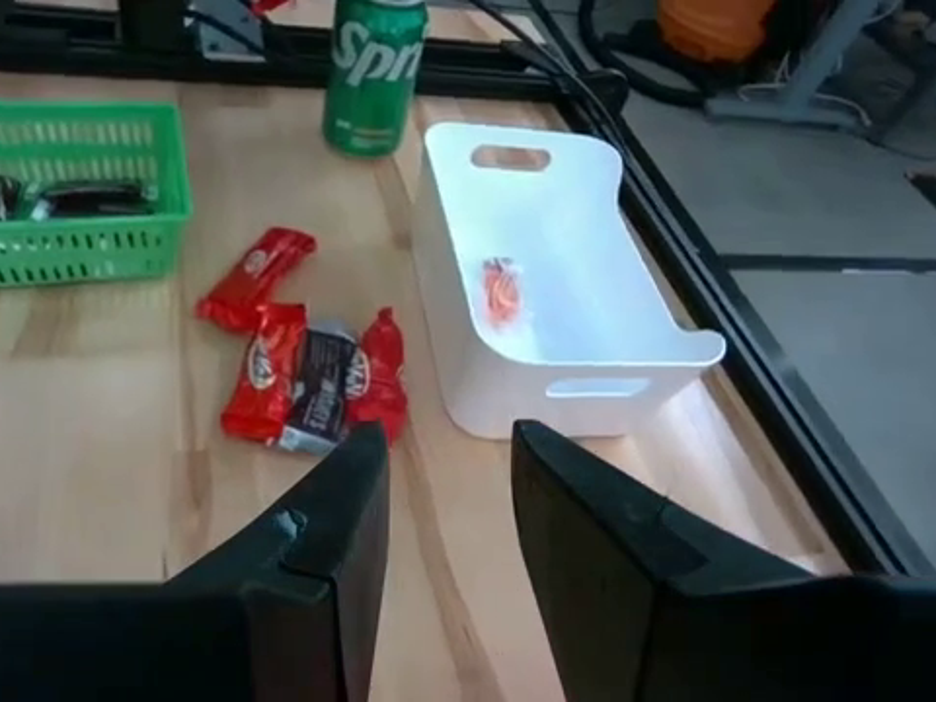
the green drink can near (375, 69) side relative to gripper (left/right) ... left
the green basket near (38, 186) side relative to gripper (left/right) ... left
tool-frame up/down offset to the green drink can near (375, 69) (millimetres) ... up 80
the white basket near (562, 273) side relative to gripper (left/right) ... right
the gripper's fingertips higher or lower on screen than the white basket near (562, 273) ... lower
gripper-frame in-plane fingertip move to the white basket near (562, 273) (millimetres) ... right 102, then down 56
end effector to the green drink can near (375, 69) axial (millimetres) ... 374
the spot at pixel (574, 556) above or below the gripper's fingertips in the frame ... below
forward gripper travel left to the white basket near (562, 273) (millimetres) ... 346
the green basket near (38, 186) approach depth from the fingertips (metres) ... 0.313
